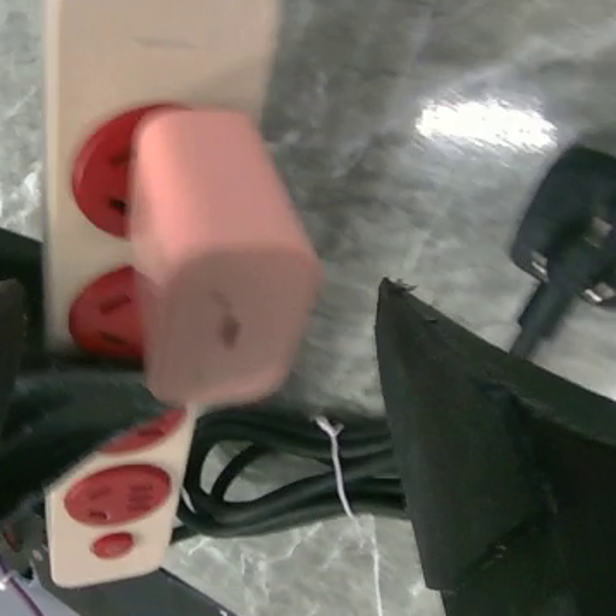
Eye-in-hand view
- Exercise: find the lateral displacement from the fingertips to the pink block-shaped plastic plug at 215,277.
- Right by 0.5cm
